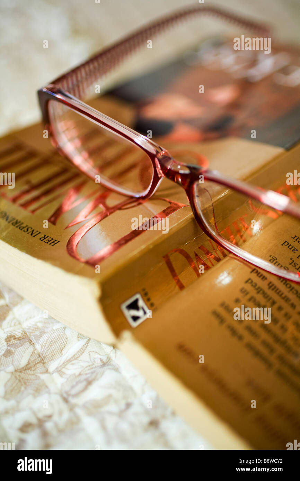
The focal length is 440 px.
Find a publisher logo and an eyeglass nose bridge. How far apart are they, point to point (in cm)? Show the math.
Publisher logo: at (135, 310), depth ≈ 13.7 cm
Eyeglass nose bridge: at (177, 170), depth ≈ 15.2 cm
Offset across the image ≈ 4.8 cm
Depth offset = 15.2 - 13.7 = 1.5 cm
Straight-line distance = sqrt(offset across the image^2 + depth offset^2) = sqrt(4.8^2 + 1.5^2) = 5.0 cm
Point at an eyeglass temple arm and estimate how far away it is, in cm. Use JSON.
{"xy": [134, 41], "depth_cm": 23.0}
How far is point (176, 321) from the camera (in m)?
0.13
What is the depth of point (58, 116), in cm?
19.3
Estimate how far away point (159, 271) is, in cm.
14.1
